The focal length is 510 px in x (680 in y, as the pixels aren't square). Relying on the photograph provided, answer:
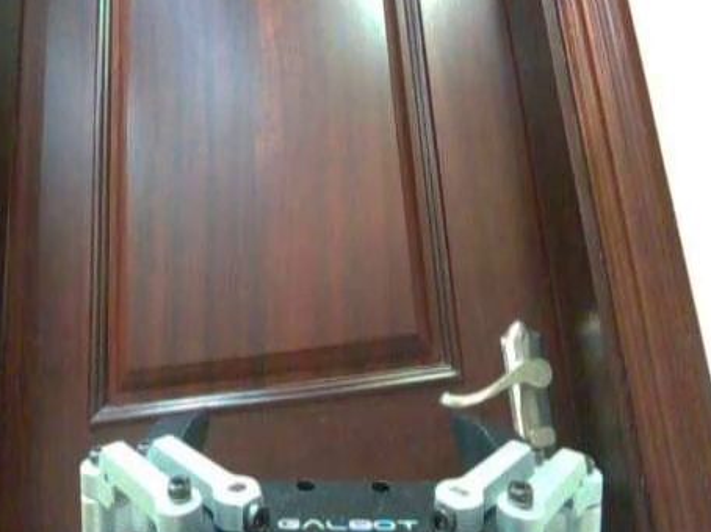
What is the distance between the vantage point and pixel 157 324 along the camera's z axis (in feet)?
1.97

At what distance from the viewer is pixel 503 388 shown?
54.4cm

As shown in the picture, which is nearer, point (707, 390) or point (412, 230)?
point (707, 390)

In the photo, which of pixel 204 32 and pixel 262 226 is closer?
pixel 262 226

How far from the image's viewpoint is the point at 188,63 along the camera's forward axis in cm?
66.6

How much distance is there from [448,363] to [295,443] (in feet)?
0.61

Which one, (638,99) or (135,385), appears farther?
(135,385)

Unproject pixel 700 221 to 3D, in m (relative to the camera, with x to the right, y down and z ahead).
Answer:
(0.330, -0.033, 0.522)

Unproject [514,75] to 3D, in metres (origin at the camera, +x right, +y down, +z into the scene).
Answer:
(0.198, -0.181, 0.662)

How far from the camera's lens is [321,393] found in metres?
0.59

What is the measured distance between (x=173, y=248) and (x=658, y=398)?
1.747 ft

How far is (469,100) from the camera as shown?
651mm

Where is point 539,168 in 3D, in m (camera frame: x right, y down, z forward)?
(0.216, -0.087, 0.626)

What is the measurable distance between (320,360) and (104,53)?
1.430ft

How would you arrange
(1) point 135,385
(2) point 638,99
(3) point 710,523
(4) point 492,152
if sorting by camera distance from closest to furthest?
1. (3) point 710,523
2. (2) point 638,99
3. (1) point 135,385
4. (4) point 492,152

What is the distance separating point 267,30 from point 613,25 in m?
0.41

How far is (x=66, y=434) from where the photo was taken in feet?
1.88

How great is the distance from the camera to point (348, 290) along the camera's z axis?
0.61 meters

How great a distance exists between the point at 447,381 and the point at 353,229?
17.2cm

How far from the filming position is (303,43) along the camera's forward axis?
67.0cm

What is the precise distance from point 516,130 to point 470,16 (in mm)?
131

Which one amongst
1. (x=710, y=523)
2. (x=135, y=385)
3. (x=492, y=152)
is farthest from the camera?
(x=492, y=152)

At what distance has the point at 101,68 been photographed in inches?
26.14
